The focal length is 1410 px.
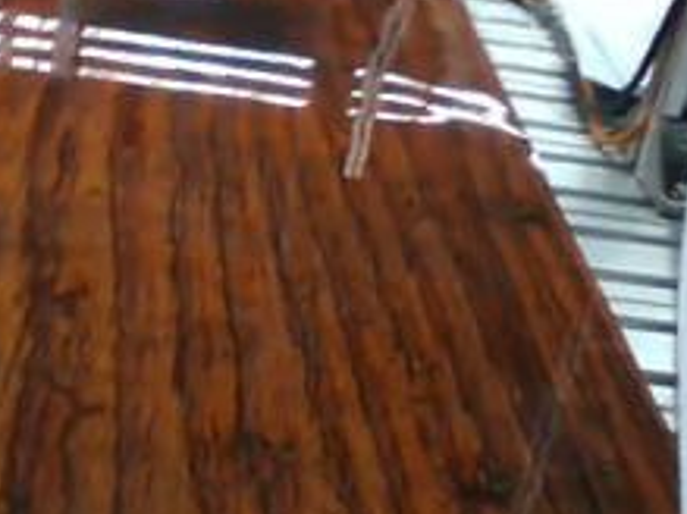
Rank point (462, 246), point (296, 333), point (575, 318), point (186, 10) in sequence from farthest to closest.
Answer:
1. point (186, 10)
2. point (462, 246)
3. point (575, 318)
4. point (296, 333)

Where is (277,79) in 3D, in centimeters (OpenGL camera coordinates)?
(-3.5, 9.4, -75.0)

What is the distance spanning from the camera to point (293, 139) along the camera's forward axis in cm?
68.7

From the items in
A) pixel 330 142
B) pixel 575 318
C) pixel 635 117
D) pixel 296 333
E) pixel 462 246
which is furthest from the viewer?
pixel 635 117

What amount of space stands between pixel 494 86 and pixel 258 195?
220 mm

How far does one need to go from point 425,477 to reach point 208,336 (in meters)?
0.101

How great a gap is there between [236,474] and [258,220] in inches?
6.93

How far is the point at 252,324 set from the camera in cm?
53.6

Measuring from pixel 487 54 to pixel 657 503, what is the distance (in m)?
0.416

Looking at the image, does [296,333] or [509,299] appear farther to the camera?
[509,299]

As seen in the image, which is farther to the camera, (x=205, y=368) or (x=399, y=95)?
(x=399, y=95)

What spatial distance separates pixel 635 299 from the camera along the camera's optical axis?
2.010ft

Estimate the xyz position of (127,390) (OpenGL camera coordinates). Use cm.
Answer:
(-7.4, -4.6, -48.5)

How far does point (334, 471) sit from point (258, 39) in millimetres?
384

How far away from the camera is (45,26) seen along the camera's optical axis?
756 mm

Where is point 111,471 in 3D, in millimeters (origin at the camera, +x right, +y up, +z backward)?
(-73, -68, -446)

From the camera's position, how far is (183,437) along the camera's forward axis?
0.467m

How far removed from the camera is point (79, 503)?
430 mm

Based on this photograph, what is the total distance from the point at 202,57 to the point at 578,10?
0.294 m

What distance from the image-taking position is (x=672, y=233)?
677 mm

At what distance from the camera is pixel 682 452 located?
0.513 metres

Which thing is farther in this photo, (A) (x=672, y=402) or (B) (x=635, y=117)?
(B) (x=635, y=117)

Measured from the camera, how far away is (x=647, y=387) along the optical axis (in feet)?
1.801
